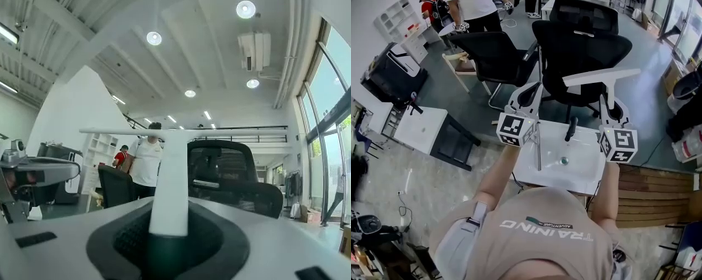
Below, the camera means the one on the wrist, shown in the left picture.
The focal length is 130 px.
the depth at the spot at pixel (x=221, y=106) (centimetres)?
~557.2 centimetres

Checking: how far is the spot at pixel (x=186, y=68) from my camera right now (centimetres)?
~492.7 centimetres

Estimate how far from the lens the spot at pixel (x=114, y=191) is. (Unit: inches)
~30.4 inches

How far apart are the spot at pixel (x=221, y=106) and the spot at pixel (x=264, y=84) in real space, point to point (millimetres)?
~2120 millimetres

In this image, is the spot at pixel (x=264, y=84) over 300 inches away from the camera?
no

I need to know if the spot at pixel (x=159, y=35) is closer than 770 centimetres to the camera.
yes

